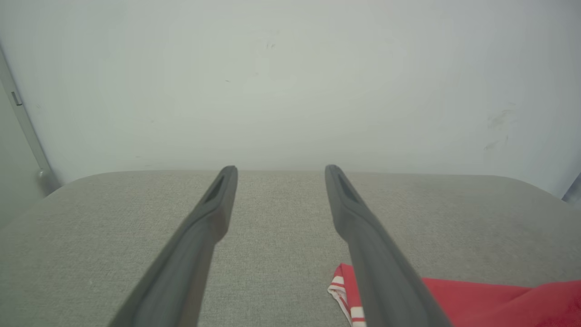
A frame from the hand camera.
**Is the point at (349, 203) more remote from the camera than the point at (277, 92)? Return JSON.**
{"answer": false}

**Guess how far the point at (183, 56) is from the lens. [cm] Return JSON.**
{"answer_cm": 54.1}

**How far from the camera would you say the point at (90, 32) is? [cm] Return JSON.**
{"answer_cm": 50.1}

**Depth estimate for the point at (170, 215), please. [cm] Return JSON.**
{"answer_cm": 33.4}

